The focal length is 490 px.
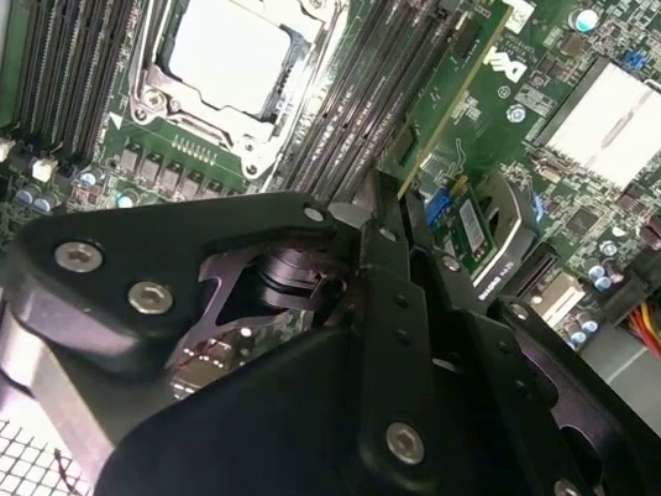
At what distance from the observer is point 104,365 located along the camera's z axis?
0.07 metres

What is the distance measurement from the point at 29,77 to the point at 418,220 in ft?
0.62

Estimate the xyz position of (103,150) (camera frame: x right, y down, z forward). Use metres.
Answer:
(-0.110, -0.048, 0.240)

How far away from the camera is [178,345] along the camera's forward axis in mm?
73

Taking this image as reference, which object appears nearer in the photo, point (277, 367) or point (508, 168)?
point (277, 367)

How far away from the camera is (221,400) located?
0.07 m

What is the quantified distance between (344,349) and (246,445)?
0.03 metres

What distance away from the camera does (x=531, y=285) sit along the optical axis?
24.7 cm

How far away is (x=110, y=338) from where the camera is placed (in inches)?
2.65

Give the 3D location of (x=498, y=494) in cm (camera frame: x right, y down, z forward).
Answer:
(2.4, 3.5, 7.0)

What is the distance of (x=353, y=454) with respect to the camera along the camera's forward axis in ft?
0.20

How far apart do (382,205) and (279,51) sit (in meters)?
0.10

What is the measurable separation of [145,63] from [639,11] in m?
0.21

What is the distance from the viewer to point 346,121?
219 mm

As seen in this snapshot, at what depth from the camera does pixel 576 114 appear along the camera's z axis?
194 mm

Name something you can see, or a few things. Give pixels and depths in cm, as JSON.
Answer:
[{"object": "cpu socket", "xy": [234, 47], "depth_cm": 20.1}]

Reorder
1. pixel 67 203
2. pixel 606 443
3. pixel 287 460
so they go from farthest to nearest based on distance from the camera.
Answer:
pixel 67 203, pixel 606 443, pixel 287 460

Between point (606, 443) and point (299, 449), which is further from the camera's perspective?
point (606, 443)
